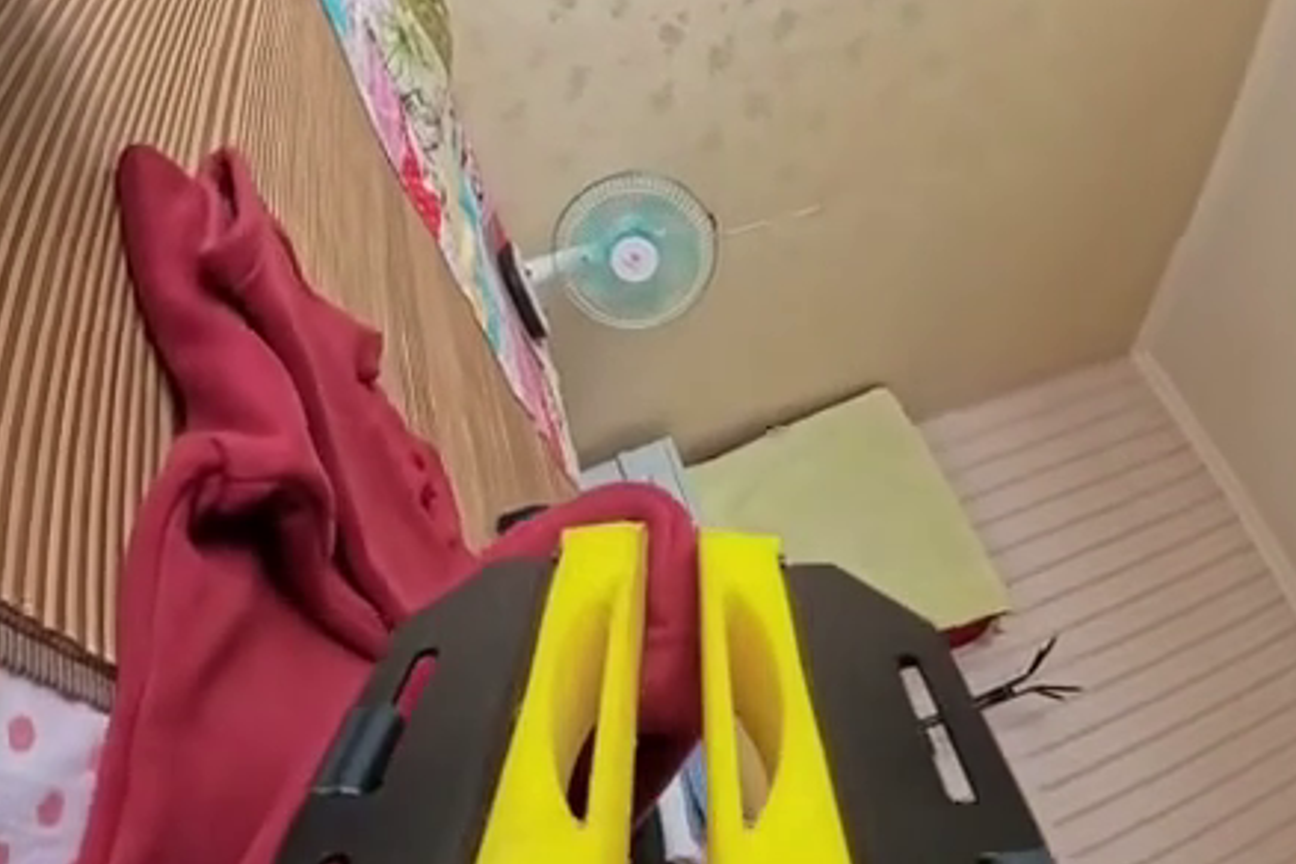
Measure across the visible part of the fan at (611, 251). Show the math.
True span ≈ 43.6 cm
Edge pixels: (580, 189), (649, 327)
Apparent span = √((649 - 580)² + (327 - 189)²) = 154 px
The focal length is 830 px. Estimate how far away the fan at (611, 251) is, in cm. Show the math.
Distance = focal length · true span / apparent span = 830 · 43.6 / 154 = 235.0 cm
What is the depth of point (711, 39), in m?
2.084
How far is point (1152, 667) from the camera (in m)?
3.443
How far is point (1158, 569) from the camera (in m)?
3.605
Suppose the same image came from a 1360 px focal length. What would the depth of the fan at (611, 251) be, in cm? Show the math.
Distance = focal length · true span / apparent span = 1360 · 43.6 / 154 = 385.0 cm
